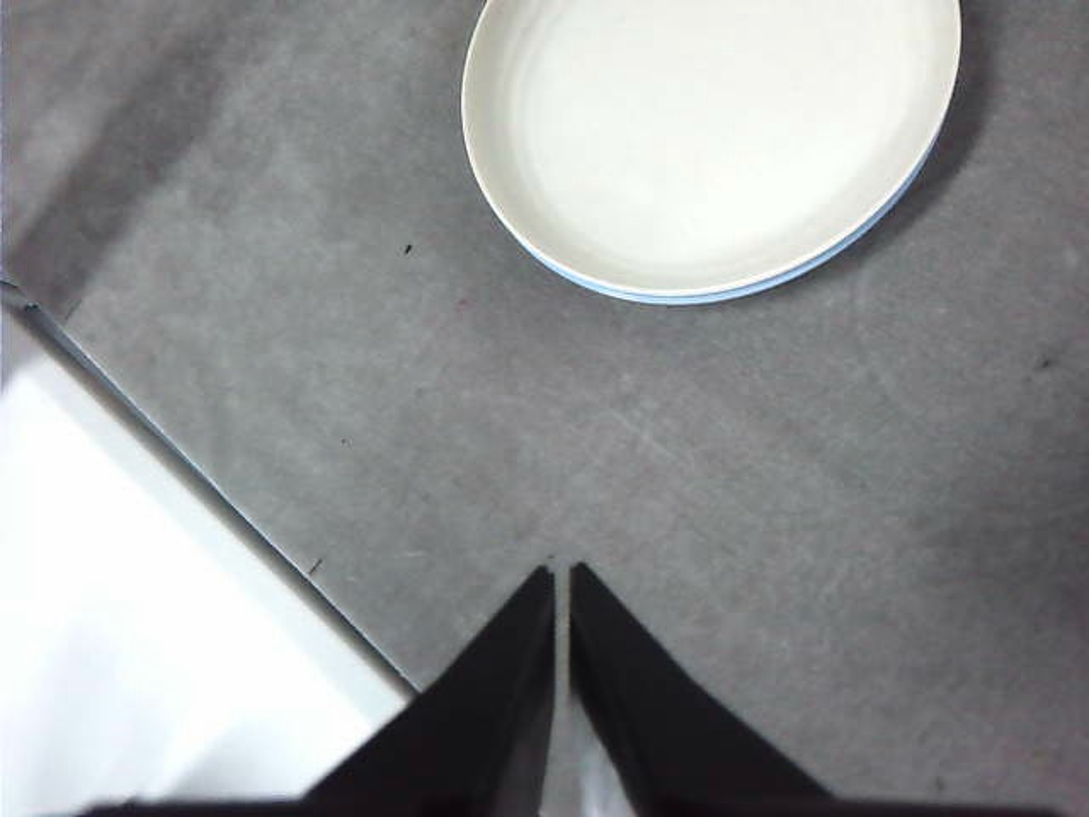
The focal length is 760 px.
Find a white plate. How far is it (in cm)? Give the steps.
Location: (678, 152)
Edges: (468, 151), (928, 151)
Size in the image = 928 − 468 = 460 px
True size ≈ 18.7 cm
Distance from the camera = focal length × true size / size in the image = 760 × 18.7 / 460 = 30.9 cm
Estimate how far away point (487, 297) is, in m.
0.36
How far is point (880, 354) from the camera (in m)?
0.30
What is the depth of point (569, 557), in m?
0.32
